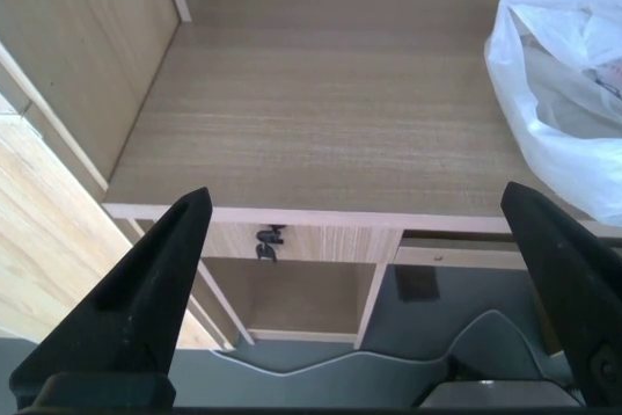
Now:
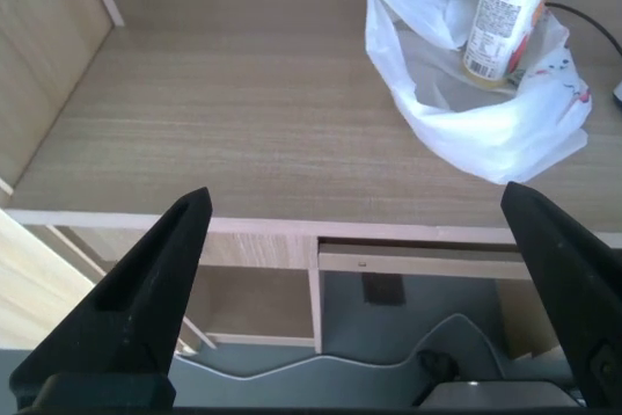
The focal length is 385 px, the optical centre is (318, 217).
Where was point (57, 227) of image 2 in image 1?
[137, 221]
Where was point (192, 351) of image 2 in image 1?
[231, 347]
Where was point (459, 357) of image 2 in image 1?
[494, 353]
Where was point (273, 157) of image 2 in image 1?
[362, 151]
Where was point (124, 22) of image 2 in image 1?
[191, 18]
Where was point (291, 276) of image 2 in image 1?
[329, 272]
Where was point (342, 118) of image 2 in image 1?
[423, 113]
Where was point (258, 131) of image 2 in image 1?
[343, 126]
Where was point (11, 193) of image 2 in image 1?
[105, 187]
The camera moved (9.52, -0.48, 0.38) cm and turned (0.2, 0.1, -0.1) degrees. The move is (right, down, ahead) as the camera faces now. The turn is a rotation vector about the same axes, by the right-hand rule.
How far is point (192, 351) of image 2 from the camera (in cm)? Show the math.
Same point in image 1: (231, 347)
Lens distortion: small
Without the rotation = (231, 347) rotated by (-0.2, -0.1, 0.1) degrees = (230, 348)
Parallax in x = 230 - 192 = 38 px
Pixels from centre = 230 - 318 = -88 px
Depth = (focal length * move right - pixels from centre * move ahead) / parallax = (385 * 9.52 - (-88) * 0.38) / 38 = (3665.2 - (-33.44)) / 38 = 3698.64 / 38 = 97.3 cm
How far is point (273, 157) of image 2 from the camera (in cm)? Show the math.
Same point in image 1: (362, 151)
Lens distortion: small
Without the rotation = (362, 151) rotated by (-0.2, -0.1, 0.1) degrees = (361, 152)
Parallax in x = 361 - 273 = 88 px
Pixels from centre = 361 - 318 = 43 px
Depth = (focal length * move right - pixels from centre * move ahead) / parallax = (385 * 9.52 - 43 * 0.38) / 88 = (3665.2 - 16.34) / 88 = 3648.86 / 88 = 41.5 cm
